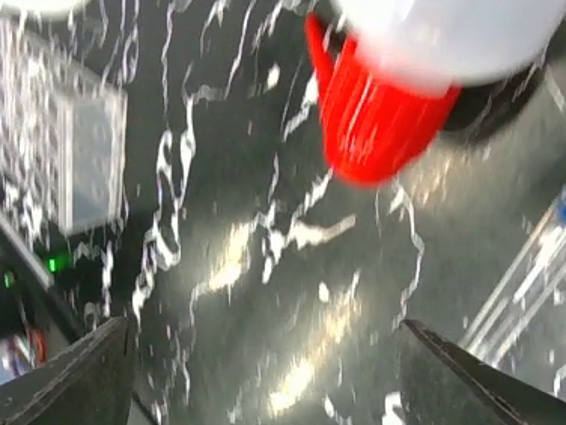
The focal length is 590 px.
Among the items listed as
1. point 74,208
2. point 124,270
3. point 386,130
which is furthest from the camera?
point 124,270

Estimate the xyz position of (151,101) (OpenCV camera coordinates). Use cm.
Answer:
(-6.5, -5.5, 29.6)

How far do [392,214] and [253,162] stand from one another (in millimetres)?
70

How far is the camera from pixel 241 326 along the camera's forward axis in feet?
0.965

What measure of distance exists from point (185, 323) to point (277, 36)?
171 mm

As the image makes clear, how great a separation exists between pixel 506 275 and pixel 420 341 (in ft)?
0.266

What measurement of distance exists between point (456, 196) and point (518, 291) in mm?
36

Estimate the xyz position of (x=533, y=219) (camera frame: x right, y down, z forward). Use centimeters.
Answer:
(7.6, 0.2, 18.0)

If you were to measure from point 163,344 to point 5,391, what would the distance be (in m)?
0.267

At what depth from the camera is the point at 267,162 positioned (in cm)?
25.2

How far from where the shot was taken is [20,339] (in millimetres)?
515

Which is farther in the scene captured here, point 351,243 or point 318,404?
point 318,404

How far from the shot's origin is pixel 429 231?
0.675ft

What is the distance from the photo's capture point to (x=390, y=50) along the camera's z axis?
5.78 inches

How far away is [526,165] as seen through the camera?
0.583ft

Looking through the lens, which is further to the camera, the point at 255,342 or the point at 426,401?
the point at 255,342

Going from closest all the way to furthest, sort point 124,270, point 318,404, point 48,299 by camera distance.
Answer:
point 318,404
point 124,270
point 48,299

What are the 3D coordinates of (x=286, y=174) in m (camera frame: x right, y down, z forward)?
(0.001, -0.016, 0.245)

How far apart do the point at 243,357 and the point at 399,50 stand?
0.198 meters

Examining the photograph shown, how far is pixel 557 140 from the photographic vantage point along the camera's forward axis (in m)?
0.170

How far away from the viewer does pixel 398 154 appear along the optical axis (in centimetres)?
16.3

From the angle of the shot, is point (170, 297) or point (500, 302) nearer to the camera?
point (500, 302)

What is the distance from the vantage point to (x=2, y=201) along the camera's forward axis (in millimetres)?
466
